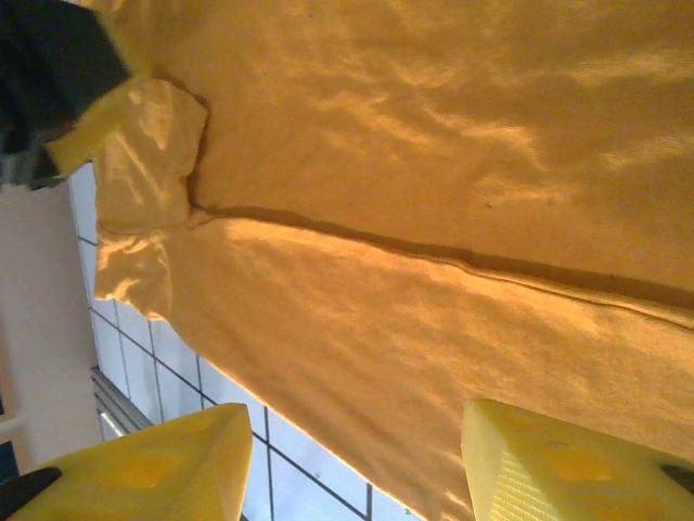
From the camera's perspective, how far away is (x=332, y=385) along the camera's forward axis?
0.804 ft

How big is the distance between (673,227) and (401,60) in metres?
0.11

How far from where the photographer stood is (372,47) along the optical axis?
0.595ft

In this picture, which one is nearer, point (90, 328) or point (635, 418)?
point (635, 418)

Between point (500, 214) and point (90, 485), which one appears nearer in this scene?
point (90, 485)

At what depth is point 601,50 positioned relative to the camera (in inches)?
4.93

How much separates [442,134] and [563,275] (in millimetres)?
69

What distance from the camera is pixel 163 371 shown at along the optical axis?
1.449ft

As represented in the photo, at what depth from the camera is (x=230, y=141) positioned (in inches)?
10.59

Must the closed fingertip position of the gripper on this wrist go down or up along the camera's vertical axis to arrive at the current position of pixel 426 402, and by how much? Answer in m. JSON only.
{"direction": "down", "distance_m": 0.029}

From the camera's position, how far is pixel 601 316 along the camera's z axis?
0.14m

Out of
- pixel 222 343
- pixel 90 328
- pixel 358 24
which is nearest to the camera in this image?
pixel 358 24

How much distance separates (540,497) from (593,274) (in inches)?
4.08

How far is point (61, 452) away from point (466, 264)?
29.07 inches

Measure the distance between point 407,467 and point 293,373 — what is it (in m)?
0.09

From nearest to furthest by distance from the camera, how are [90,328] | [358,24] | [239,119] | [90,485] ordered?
[90,485] < [358,24] < [239,119] < [90,328]

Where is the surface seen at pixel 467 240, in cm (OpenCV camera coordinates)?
(4.8, -1.0, 16.8)

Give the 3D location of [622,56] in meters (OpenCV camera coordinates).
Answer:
(0.080, -0.060, 0.122)

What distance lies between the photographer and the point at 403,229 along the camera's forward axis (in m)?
0.19

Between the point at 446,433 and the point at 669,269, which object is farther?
the point at 446,433

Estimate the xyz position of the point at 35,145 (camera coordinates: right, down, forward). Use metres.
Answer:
(-0.158, -0.060, 0.215)

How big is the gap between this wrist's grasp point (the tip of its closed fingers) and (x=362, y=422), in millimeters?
151

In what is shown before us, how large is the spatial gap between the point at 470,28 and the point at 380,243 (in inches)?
3.65

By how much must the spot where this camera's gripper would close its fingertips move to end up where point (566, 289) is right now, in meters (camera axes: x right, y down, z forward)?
(0.073, -0.026, 0.052)

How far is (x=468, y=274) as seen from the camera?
0.557ft

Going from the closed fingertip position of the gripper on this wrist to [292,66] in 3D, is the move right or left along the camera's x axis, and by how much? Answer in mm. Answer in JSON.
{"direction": "left", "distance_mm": 30}

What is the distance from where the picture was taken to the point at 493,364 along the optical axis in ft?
0.56
